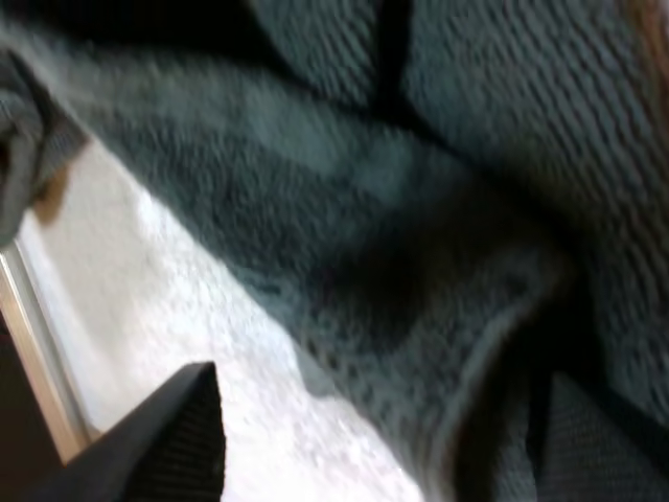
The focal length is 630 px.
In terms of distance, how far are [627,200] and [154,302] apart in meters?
0.225

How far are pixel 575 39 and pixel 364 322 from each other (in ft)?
0.208

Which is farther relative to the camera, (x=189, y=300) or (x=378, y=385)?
(x=189, y=300)

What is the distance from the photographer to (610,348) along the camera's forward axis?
0.118 meters

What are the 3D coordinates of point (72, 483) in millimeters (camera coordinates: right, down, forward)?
(-31, 25, 73)

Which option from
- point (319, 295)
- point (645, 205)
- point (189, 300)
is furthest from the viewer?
point (189, 300)

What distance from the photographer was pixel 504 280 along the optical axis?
115mm

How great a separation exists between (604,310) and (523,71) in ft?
0.148

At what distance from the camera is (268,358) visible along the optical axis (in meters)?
0.229

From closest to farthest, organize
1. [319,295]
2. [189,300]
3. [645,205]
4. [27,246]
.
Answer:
[645,205], [319,295], [189,300], [27,246]

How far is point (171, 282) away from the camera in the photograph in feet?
0.861

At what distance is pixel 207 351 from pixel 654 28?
21.1cm

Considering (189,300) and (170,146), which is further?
(189,300)

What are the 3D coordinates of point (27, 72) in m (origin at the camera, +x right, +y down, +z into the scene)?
(-0.136, -0.081, 0.277)

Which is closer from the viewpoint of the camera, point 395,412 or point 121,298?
point 395,412

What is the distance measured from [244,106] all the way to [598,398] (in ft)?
0.306

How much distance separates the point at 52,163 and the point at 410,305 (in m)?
0.224

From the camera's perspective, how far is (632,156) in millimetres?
102

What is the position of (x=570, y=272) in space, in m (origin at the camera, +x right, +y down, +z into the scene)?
(0.041, 0.002, 0.115)

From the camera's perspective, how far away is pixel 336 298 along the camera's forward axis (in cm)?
13.1

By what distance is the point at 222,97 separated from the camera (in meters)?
0.143

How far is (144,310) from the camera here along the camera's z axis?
297 millimetres

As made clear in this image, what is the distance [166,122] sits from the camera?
15.0cm
